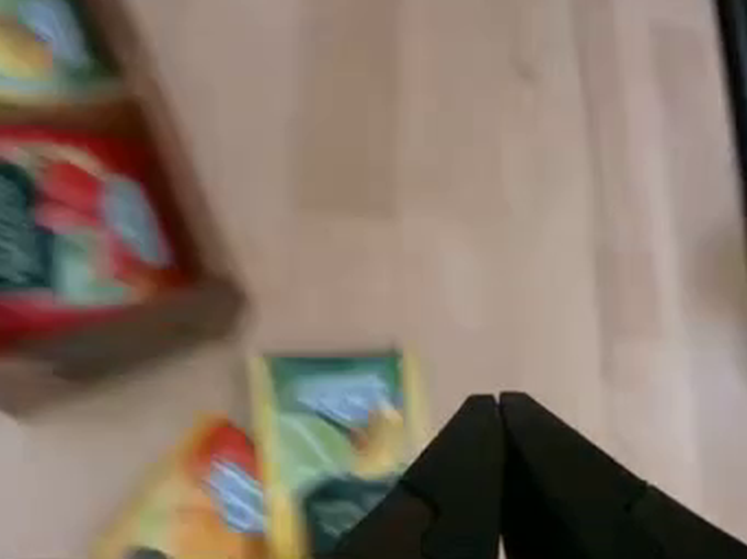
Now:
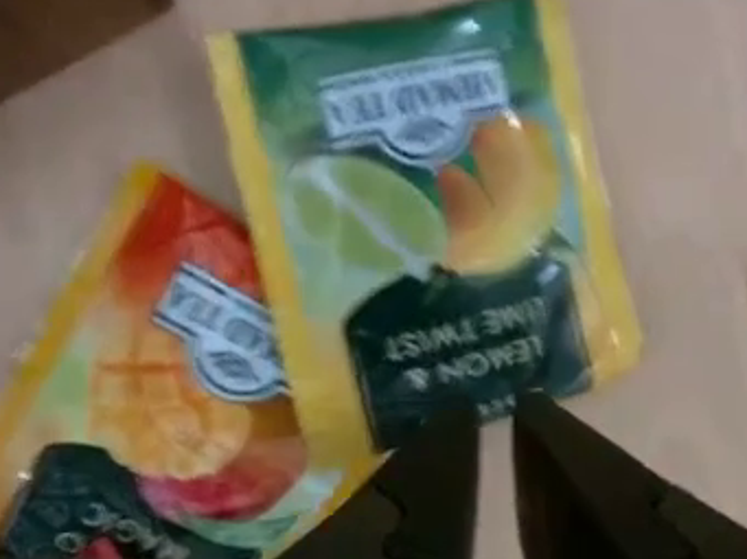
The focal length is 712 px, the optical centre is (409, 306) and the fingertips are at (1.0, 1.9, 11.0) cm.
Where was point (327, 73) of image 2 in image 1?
[307, 377]
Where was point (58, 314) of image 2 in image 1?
[150, 478]
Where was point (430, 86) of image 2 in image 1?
[352, 389]
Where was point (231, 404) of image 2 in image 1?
[233, 533]
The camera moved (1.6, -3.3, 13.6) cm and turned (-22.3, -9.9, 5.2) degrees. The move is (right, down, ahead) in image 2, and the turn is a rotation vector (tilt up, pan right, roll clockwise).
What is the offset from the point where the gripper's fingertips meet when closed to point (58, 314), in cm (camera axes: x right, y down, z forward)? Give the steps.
Match in image 1: (150, 478)
Lens distortion: small
With the camera's turn undone = (150, 478) rotated by (22.3, 9.9, -5.2) degrees = (290, 211)
Parallax in x = 290 - 58 = 232 px
Pixels from centre = 290 - 409 = -119 px
Depth = (focal length · move right - pixels from centre · move ahead) / parallax = (712 · 1.6 - (-119) · 13.6) / 232 = (1139.2 - (-1618.4)) / 232 = 2757.6 / 232 = 11.9 cm
Right of the camera = (x - centre x) · depth / focal length = (58 - 409) · 11.9 / 712 = -5.9 cm
Down from the camera = (y - centre y) · depth / focal length = (314 - 306) · 11.9 / 712 = 0.1 cm
Offset = (right, down, depth) - fingertips = (-5.9, 0.1, 11.9) - (1.0, 1.9, 11.0) = (-6.9, -1.8, 0.9) cm
Between the fingers? no
